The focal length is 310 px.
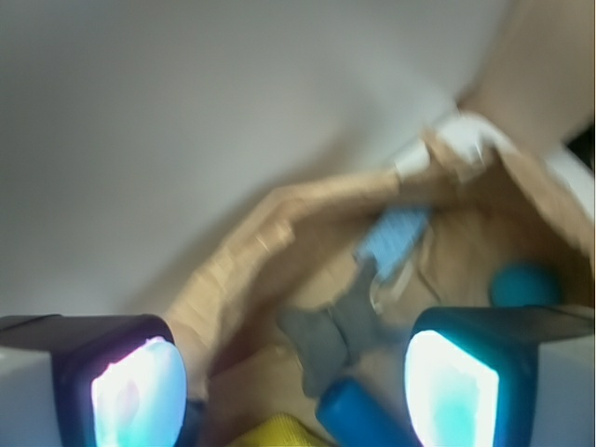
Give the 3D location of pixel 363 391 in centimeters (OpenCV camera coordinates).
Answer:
(4.8, 9.8, 17.9)

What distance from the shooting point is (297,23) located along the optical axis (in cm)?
12.0

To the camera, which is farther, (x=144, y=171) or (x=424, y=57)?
(x=424, y=57)

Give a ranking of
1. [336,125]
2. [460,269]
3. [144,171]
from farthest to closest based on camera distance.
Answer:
[460,269], [336,125], [144,171]

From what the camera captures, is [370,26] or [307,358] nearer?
[370,26]

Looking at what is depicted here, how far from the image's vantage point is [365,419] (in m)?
0.170

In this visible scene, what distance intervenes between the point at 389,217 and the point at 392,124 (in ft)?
0.203

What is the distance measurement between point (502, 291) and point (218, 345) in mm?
176

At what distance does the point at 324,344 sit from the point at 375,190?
0.097 metres

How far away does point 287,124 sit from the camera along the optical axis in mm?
153

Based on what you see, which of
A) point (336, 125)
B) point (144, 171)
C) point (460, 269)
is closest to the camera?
point (144, 171)

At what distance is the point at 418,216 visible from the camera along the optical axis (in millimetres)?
208

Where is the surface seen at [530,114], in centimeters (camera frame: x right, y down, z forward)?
(18.0, -8.3, 20.8)

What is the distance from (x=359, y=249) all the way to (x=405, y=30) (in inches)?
5.28

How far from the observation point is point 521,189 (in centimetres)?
11.9

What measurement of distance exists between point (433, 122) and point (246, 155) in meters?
0.159

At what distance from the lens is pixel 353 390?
17.6 cm

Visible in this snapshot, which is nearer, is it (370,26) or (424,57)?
(370,26)

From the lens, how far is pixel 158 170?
0.132m

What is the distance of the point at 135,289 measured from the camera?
17.3cm

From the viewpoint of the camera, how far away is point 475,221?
8.45 inches

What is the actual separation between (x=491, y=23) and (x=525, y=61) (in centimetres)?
3.5

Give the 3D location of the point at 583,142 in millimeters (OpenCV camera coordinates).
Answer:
(253, -73, 230)
